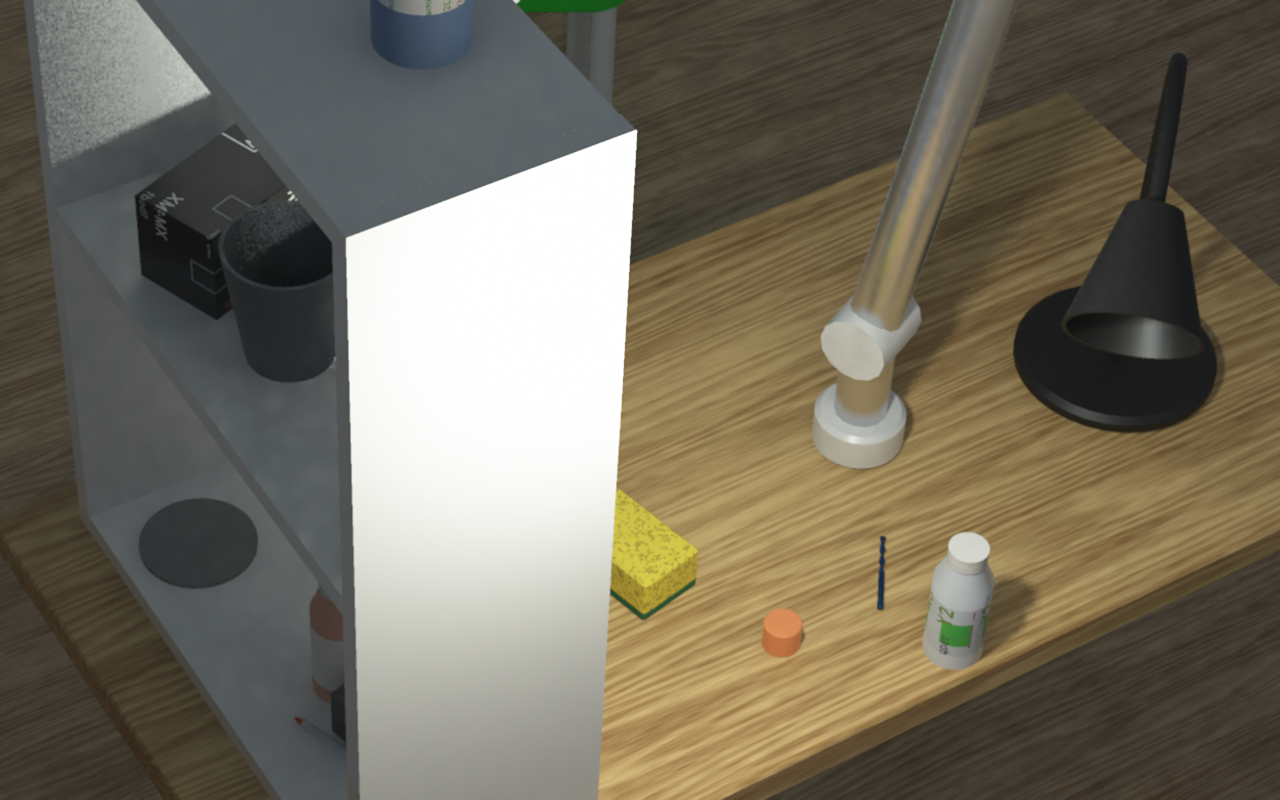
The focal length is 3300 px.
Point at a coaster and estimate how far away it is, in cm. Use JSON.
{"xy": [198, 543], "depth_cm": 248.1}
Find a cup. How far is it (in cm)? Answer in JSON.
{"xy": [281, 290], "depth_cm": 209.4}
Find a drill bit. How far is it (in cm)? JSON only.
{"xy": [881, 575], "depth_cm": 251.1}
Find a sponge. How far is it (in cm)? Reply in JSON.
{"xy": [648, 559], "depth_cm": 246.5}
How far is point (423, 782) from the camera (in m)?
2.183
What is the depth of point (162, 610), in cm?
243.8
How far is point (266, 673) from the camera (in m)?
2.399
